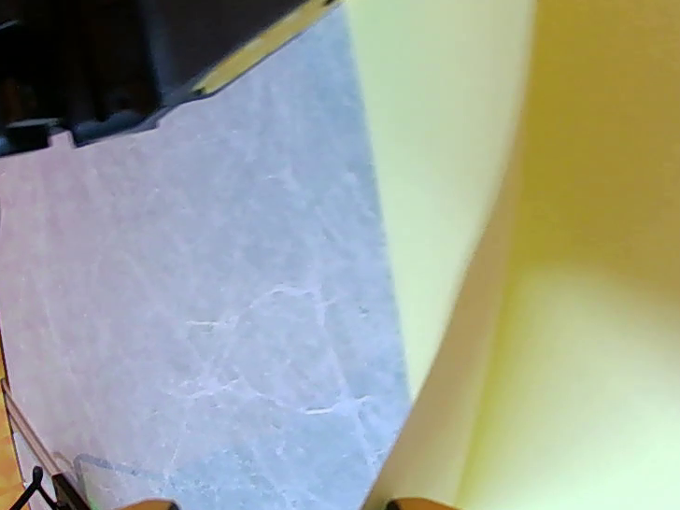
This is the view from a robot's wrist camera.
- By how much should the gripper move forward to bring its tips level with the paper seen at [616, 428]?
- The paper seen at [616, 428]: 0.023 m.
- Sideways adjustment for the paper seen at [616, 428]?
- For the paper seen at [616, 428]: 0.075 m right.
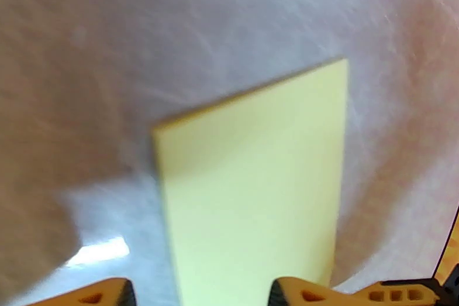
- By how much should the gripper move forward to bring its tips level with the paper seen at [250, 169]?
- The paper seen at [250, 169]: 0.046 m.
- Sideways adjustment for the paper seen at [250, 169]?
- For the paper seen at [250, 169]: 0.028 m right.
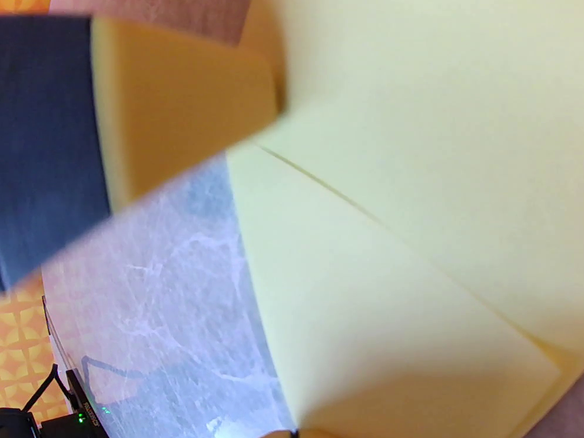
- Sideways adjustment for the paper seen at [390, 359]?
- For the paper seen at [390, 359]: 0.017 m right.
